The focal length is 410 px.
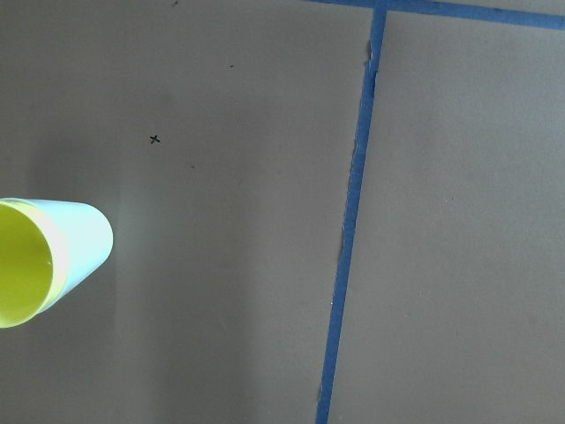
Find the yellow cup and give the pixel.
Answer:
[18, 274]

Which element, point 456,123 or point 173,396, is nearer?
point 456,123

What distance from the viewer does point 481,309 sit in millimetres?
334

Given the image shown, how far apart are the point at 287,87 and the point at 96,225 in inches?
7.04

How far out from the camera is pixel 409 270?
1.092 ft

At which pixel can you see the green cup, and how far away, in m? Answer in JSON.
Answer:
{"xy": [85, 243], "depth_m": 0.276}

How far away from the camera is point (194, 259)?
338 mm

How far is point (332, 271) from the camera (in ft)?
1.10

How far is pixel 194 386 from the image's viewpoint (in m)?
0.35

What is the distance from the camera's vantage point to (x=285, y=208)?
13.03 inches

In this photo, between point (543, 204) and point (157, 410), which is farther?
point (157, 410)

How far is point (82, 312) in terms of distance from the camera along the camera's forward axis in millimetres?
345

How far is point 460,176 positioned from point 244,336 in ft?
0.72

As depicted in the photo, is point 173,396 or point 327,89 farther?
point 173,396

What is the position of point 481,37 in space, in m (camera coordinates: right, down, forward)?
(0.152, -0.133, 0.312)

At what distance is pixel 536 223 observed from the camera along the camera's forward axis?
32.6 cm

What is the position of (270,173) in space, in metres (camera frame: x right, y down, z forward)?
(-0.010, -0.030, 0.328)

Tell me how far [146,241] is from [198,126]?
4.08 inches

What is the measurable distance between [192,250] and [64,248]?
0.11m
